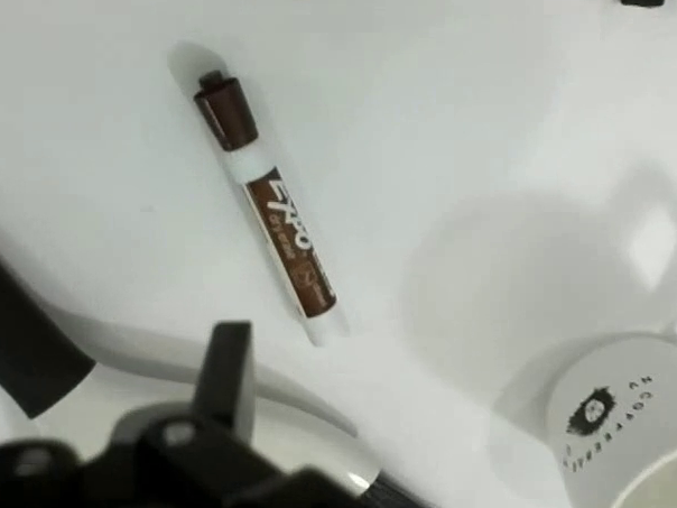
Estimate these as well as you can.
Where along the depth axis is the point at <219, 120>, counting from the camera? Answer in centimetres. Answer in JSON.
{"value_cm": 30.9}
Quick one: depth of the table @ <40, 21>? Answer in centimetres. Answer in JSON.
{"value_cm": 30.0}
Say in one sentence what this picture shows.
A brown Expo dry erase marker lies on a white surface, with a white printed cup at the lower right and a white object with black parts at the lower left, partly behind a dark gripper.
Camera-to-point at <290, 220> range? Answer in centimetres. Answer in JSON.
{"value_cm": 32.7}
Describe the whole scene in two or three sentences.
The view looks down at a white surface with a brown-capped Expo dry erase marker lying at an angle near the upper middle. At the lower right is part of a white cup with black lettering and a dark printed design, and soft shadows fall across the surface beside it. Blurry black gripper parts fill the lower left, in front of a smooth white object with black parts.
